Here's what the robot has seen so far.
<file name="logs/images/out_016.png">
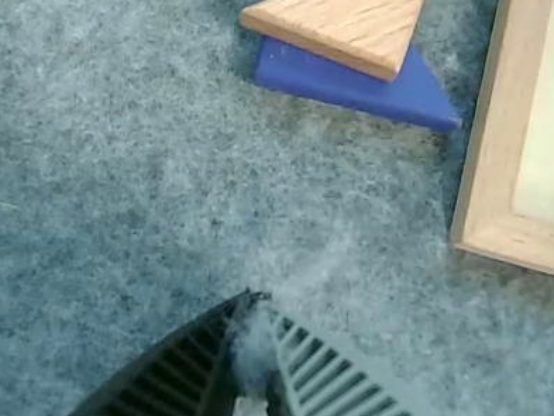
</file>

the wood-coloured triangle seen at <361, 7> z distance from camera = 13 cm
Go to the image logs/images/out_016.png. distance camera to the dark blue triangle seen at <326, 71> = 14 cm
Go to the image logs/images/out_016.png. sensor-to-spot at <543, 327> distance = 14 cm
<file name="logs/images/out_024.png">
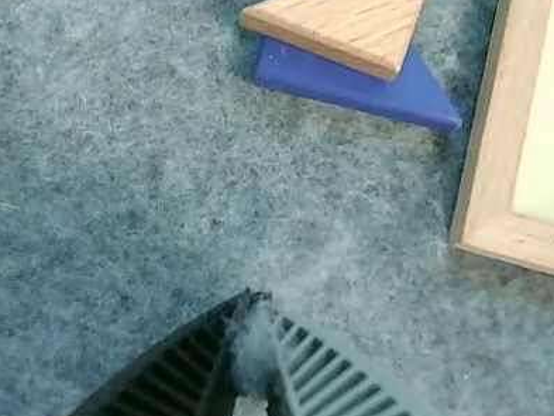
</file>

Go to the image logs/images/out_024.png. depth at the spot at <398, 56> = 13 cm
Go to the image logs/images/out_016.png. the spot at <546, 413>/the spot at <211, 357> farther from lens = the spot at <546, 413>
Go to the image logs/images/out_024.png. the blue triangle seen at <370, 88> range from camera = 14 cm
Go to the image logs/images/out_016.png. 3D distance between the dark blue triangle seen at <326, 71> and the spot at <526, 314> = 7 cm
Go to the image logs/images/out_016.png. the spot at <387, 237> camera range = 14 cm
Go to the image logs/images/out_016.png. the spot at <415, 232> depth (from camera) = 14 cm
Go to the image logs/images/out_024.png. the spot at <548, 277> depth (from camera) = 14 cm
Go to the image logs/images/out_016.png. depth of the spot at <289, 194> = 14 cm
